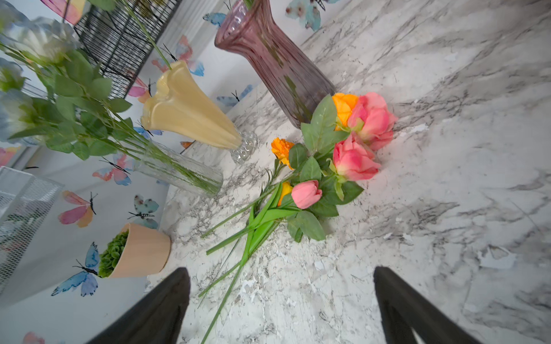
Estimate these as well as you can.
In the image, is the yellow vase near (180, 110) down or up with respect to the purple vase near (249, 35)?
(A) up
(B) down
B
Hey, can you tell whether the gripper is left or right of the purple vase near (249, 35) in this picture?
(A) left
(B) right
B
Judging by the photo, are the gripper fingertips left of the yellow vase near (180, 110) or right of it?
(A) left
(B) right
B
